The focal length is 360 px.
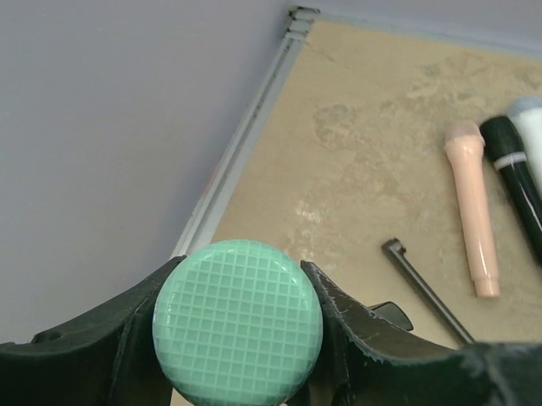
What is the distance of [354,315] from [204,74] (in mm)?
478

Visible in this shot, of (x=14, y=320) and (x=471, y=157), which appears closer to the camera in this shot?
(x=14, y=320)

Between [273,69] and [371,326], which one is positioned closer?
[371,326]

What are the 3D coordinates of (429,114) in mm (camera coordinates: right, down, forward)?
(241, -134, 555)

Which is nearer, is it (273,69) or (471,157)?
(471,157)

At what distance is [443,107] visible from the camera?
55.6 cm

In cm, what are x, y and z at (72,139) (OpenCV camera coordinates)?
(-18.7, -5.9, 33.8)

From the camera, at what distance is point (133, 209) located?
0.450 m

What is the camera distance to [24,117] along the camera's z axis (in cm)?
28.8

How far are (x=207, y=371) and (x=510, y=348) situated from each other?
0.230 feet

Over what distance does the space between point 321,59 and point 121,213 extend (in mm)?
414

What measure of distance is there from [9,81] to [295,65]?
452 mm

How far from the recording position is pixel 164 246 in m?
0.539

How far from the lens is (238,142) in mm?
605

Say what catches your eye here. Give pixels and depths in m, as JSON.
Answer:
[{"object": "green microphone", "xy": [236, 326], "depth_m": 0.090}]

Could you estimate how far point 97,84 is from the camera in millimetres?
347

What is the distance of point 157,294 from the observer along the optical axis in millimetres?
100

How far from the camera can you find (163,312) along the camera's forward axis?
90mm
